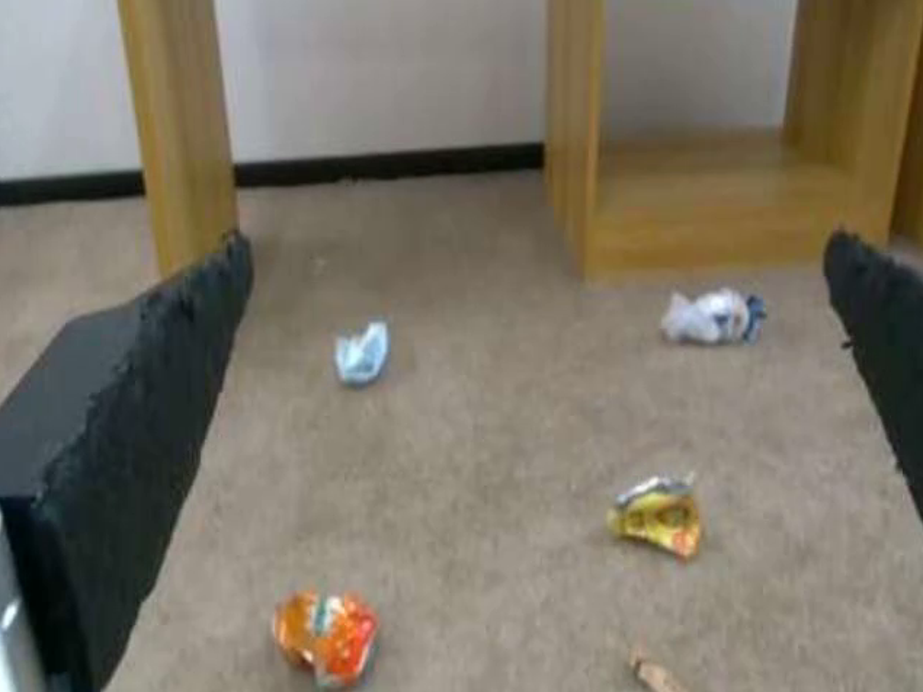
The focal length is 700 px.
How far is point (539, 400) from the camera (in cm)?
96.2
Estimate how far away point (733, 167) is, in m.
1.40
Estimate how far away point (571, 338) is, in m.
1.09
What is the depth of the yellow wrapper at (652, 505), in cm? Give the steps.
True size ≈ 8.6 cm
Endpoints: (621, 494), (699, 522)
Size in pixels = √((699 - 621)² + (522 - 494)²) = 83 px
Depth = focal length · true size / size in pixels = 700 · 8.6 / 83 = 72.5 cm
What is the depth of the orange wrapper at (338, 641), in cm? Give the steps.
True size ≈ 8.7 cm
Endpoints: (276, 637), (373, 644)
Size in pixels = √((373 - 276)² + (644 - 637)²) = 97 px
Depth = focal length · true size / size in pixels = 700 · 8.7 / 97 = 62.8 cm
